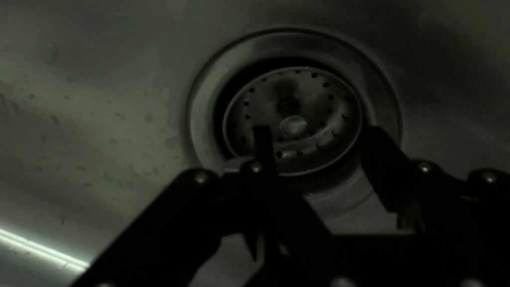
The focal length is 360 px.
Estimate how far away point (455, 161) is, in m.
0.19
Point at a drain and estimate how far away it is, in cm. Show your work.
Position in the image: (296, 99)
Edges: (234, 93), (353, 143)
Apparent span = sqrt((353 - 234)**2 + (143 - 93)**2) = 129 px
True span ~ 7.4 cm
Depth = focal length * true span / apparent span = 360 * 7.4 / 129 = 20.7 cm
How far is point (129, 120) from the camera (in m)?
0.21
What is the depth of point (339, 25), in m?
0.17
